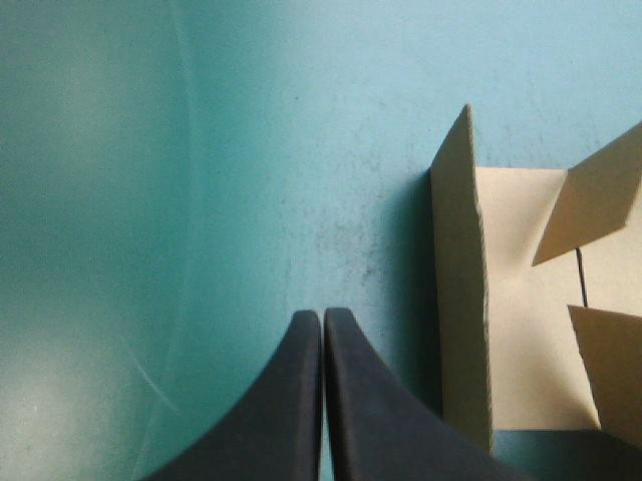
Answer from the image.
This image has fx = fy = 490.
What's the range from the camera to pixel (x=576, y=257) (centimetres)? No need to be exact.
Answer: 37 cm.
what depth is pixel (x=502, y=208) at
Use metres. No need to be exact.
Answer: 0.37 m.
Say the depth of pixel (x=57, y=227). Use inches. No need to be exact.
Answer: 13 in.
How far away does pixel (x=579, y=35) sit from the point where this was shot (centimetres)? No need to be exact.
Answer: 42 cm.
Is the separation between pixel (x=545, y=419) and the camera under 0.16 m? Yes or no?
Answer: No.
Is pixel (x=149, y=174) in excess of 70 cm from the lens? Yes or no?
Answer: No.
